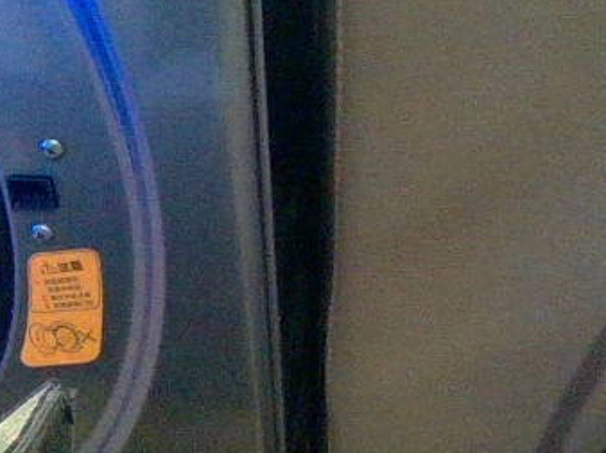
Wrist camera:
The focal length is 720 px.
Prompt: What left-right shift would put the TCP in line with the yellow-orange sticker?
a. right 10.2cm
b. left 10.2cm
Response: b.

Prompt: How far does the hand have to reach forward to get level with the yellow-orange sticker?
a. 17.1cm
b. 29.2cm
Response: a.

